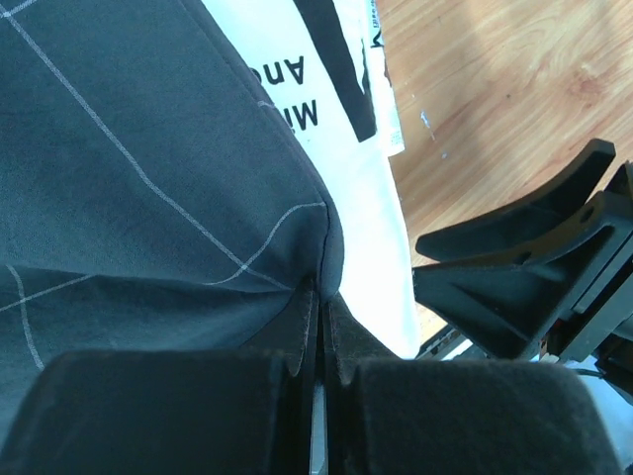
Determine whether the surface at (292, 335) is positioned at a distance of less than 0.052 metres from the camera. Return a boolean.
false
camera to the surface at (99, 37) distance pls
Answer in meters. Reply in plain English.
Around 0.126 metres.
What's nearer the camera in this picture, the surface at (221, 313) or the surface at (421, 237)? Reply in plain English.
The surface at (221, 313), it seems.
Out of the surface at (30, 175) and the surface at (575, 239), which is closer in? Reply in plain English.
The surface at (30, 175), by the look of it.
